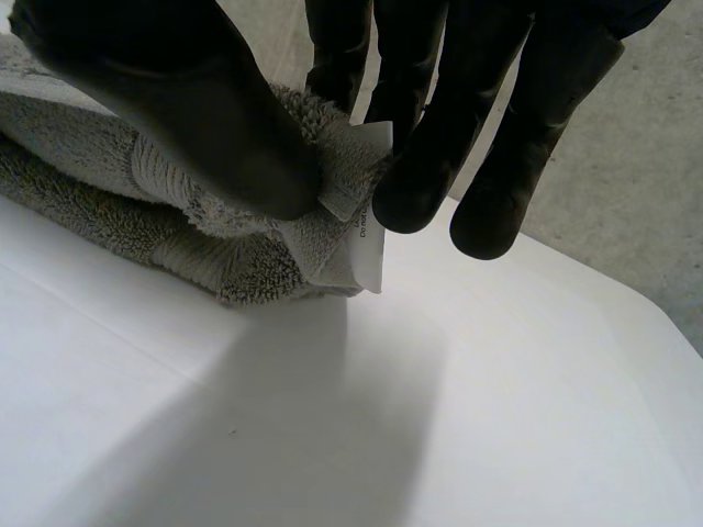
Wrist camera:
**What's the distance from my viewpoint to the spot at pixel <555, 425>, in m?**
Its depth is about 0.240 m.

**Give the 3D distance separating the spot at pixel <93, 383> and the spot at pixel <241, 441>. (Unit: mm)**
I'd say 56 mm.

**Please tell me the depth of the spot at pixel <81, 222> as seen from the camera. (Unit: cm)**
The spot at pixel <81, 222> sits about 20.9 cm away.

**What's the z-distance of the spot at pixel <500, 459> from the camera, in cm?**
Close to 19.9 cm.

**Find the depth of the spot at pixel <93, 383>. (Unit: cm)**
I'd say 15.1 cm.

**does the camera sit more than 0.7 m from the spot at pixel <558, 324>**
No.

